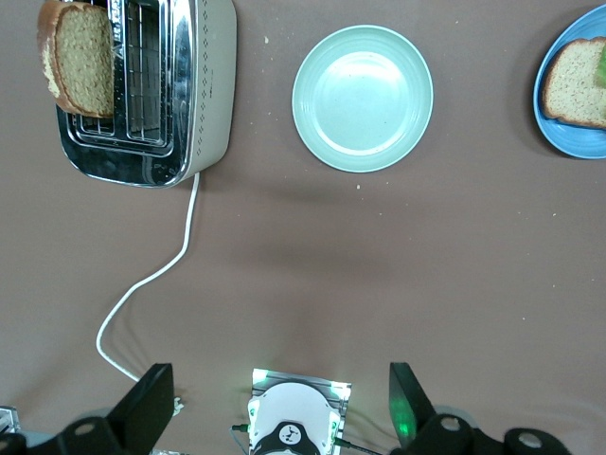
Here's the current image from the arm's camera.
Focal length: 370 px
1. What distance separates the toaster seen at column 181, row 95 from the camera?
38.2cm or so.
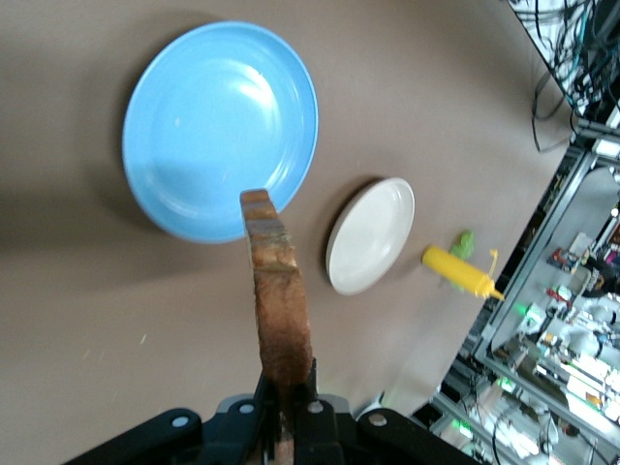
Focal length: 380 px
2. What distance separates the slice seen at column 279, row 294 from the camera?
13.1cm or so.
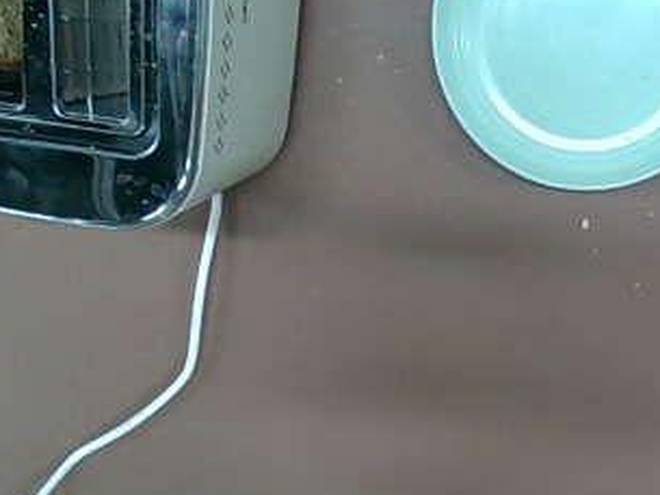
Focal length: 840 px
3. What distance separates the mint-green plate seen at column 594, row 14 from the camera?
52.8cm or so.
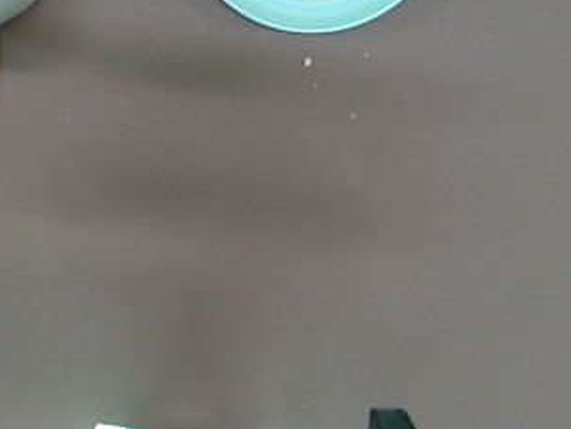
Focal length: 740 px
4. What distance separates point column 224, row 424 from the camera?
73.1cm or so.
